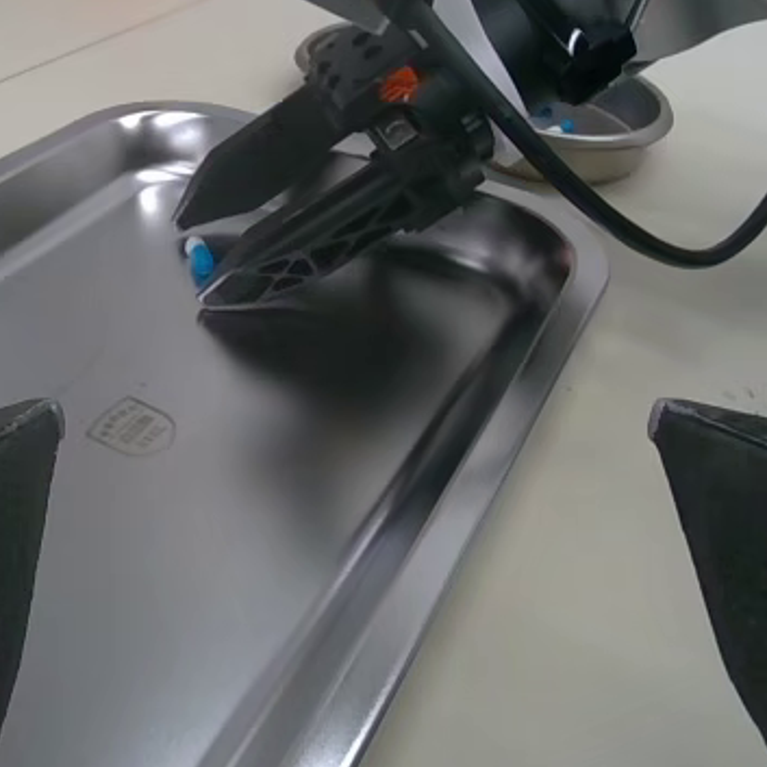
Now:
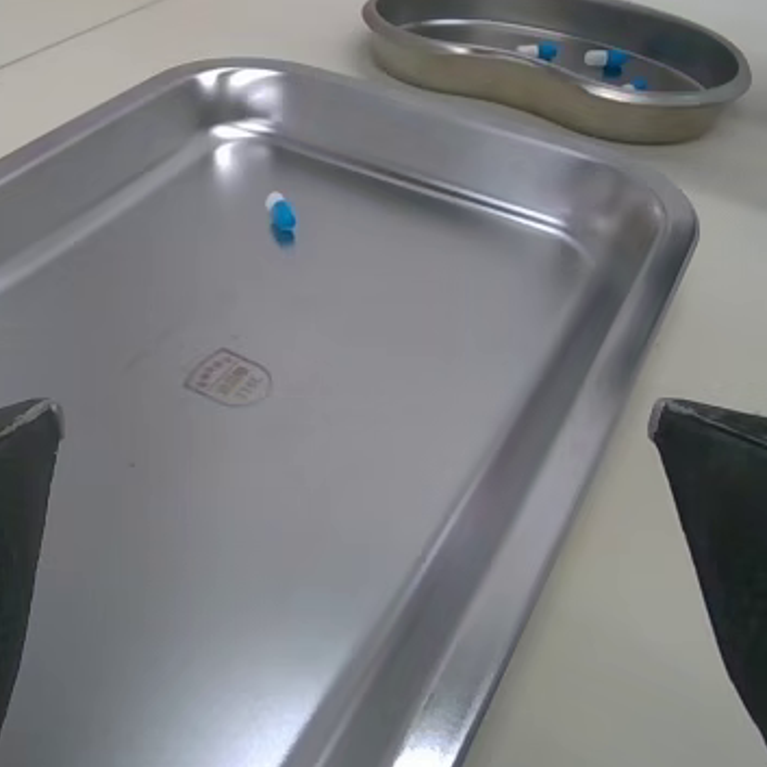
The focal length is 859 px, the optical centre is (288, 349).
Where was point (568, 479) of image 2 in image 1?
[452, 529]
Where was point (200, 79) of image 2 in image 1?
[123, 122]
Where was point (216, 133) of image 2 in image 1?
[140, 177]
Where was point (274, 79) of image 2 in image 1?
[198, 121]
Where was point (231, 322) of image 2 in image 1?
[139, 369]
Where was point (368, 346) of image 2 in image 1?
[275, 392]
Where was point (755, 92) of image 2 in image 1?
[677, 133]
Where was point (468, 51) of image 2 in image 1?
hidden
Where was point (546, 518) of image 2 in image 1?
[426, 570]
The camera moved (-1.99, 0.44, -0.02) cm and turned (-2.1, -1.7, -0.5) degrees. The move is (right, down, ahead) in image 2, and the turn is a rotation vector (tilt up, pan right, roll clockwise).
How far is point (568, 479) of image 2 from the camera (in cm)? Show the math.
In image 1: (452, 529)
Lens distortion: small
With the camera's turn undone = (452, 529) rotated by (2.1, 1.7, 0.5) degrees = (476, 499)
Disparity in x = 476 - 568 = -92 px
Pixels from centre = 476 - 288 = 188 px
Depth = (focal length * move right - pixels from centre * move ahead) / disparity = (859 * (-1.99) - 188 * (-0.02)) / (-92) = (-1709.41 - (-3.76)) / (-92) = -1705.65 / (-92) = 18.5 cm
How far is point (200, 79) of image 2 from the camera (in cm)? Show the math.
In image 1: (123, 122)
Lens distortion: small
With the camera's turn undone = (123, 122) rotated by (2.1, 1.7, 0.5) degrees = (150, 88)
Disparity in x = 150 - 200 = -50 px
Pixels from centre = 150 - 288 = -138 px
Depth = (focal length * move right - pixels from centre * move ahead) / disparity = (859 * (-1.99) - (-138) * (-0.02)) / (-50) = (-1709.41 - 2.76) / (-50) = -1712.17 / (-50) = 34.2 cm
